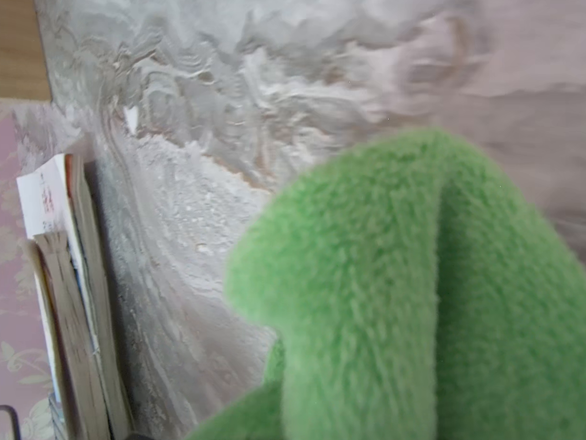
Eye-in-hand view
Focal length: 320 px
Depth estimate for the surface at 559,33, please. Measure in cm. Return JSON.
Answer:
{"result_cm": 6.4}
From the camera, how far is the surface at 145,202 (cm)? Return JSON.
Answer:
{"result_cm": 24.0}
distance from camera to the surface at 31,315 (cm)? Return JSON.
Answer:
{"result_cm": 61.6}
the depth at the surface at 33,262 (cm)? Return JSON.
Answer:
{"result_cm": 30.1}
